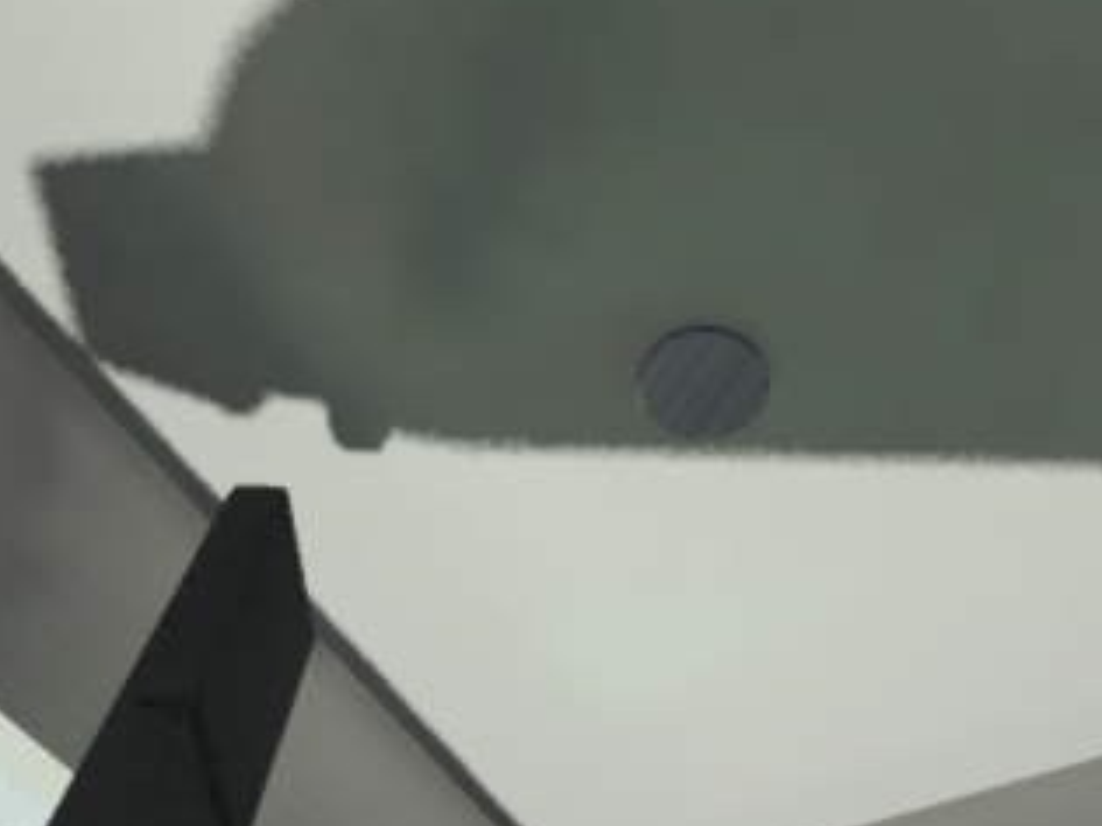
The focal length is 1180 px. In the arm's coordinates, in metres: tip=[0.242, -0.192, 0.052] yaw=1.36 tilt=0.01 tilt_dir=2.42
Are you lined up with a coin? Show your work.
Coin: at (704, 383)
Spot straight below the gripper: (719, 425)
Error right in the picture: about -0.002 m
Error up in the picture: about 0.007 m
Picture right, in the arm's axes = (cos(yaw), sin(yaw)) = (cos(1.36), sin(1.36)) = (0.209, 0.978)
Picture up, in the arm's axes = (-sin(yaw), cos(yaw)) = (-0.978, 0.209)
Move = error right * picture right + error up * picture up = -0.002 * (0.209, 0.978) + 0.007 * (-0.978, 0.209) = (-0.007, 0.000) m
Goal = tip + move = (0.242, -0.192) + (-0.007, 0.000) = (0.235, -0.192) m
Distance to move = sqrt((-0.007)^2 + 0.000^2) = 0.007 m
Lined up (within 0.02 m)? 0.007 < 0.02, so yes
